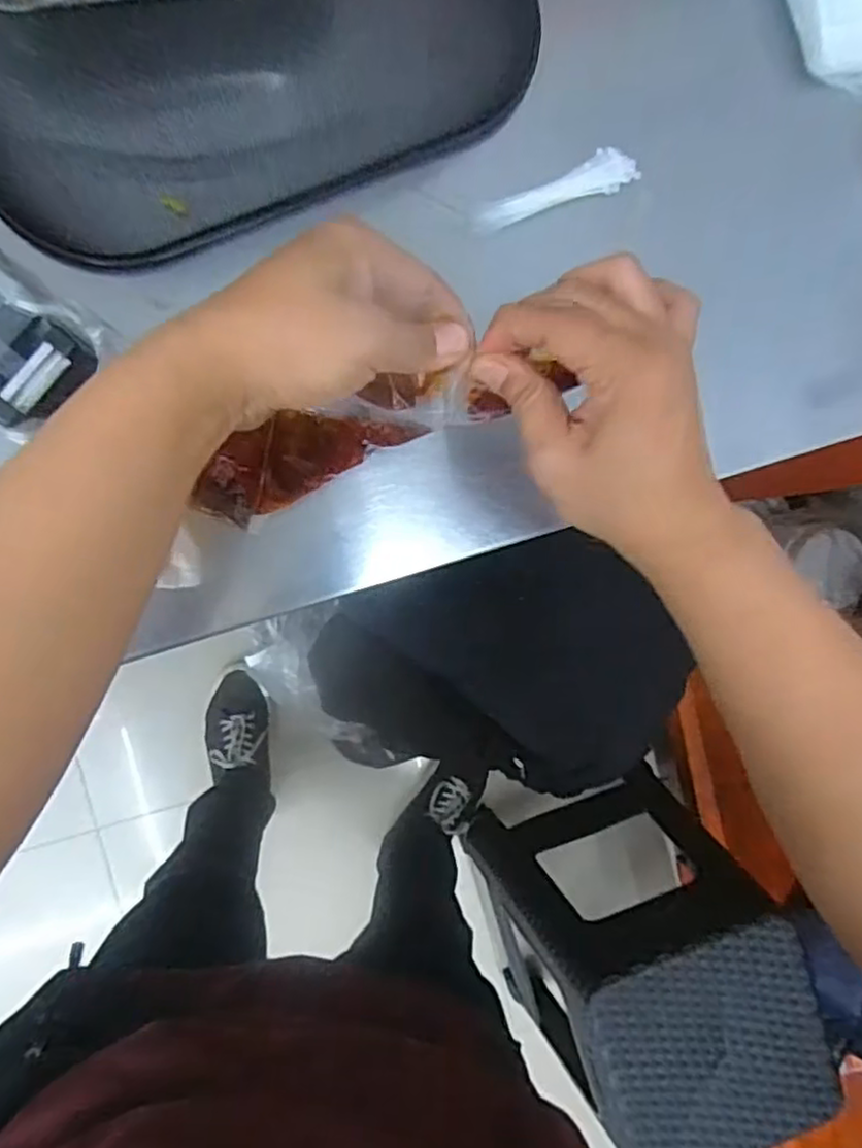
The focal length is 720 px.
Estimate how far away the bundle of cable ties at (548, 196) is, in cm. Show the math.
Endpoints: (486, 231), (632, 158)
Real size ~ 9.8 cm
Size in the image = sqrt((632 - 486)**2 + (231 - 158)**2) = 163 px
Distance from the camera = focal length * real size / size in the image = 720 * 9.8 / 163 = 43.3 cm
